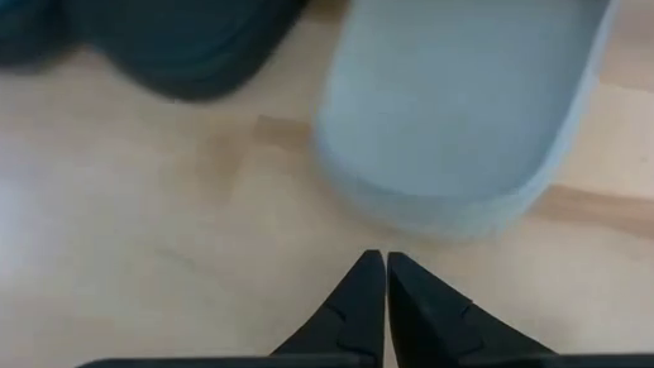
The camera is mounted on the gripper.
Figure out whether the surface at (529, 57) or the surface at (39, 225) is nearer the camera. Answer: surface at (529, 57)
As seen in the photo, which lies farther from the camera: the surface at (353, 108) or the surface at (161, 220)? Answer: surface at (161, 220)
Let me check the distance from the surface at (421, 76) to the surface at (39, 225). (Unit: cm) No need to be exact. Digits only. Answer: 16
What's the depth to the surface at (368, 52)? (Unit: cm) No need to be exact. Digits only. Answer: 14
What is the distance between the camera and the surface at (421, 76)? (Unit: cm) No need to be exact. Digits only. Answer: 14
